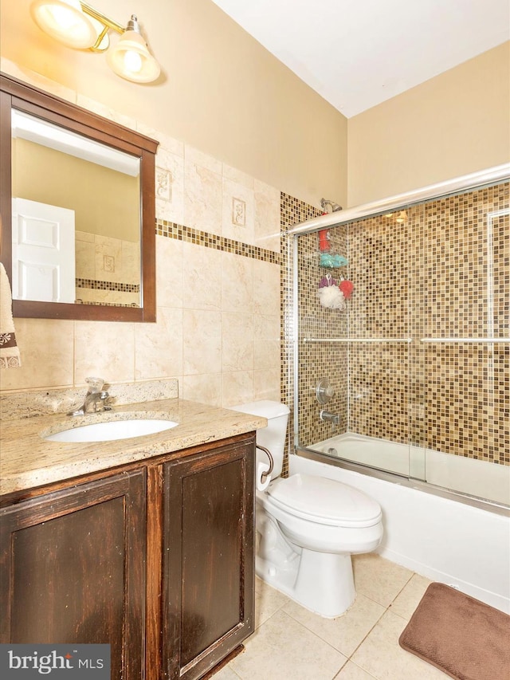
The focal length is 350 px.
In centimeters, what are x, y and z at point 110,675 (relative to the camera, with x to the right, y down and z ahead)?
(-36, 84, 88)

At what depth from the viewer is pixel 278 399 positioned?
2174mm

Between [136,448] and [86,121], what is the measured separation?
1.23m

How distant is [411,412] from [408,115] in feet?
6.64

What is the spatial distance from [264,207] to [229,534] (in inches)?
66.7

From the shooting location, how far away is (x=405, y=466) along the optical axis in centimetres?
192

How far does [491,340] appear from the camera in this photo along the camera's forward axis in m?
1.94

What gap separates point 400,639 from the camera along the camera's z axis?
135cm

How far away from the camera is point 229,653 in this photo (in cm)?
122

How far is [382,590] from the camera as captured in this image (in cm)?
164

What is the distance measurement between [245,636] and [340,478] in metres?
1.00

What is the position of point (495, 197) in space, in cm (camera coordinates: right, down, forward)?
(123, -73, 181)

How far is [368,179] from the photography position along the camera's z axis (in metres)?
2.67

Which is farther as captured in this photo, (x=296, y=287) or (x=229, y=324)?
(x=296, y=287)

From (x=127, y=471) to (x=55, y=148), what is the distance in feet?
3.84

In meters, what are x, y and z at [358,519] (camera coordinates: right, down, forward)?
(0.41, 0.72, 1.41)

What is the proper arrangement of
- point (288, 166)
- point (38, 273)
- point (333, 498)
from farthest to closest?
point (288, 166), point (333, 498), point (38, 273)

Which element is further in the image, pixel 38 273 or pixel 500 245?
pixel 500 245

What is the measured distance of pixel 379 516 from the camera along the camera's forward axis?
1.46 m

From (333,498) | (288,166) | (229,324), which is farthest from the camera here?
(288,166)

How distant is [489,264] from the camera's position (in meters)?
2.00

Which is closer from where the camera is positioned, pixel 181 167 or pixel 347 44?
pixel 181 167

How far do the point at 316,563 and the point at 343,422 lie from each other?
3.52 feet
